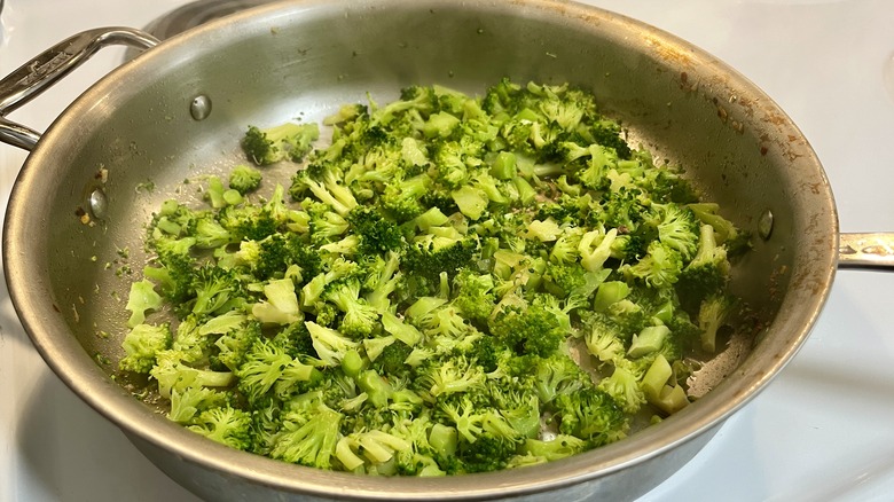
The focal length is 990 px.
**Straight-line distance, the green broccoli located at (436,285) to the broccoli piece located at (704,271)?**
10.2 cm

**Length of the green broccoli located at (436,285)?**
23.4 cm

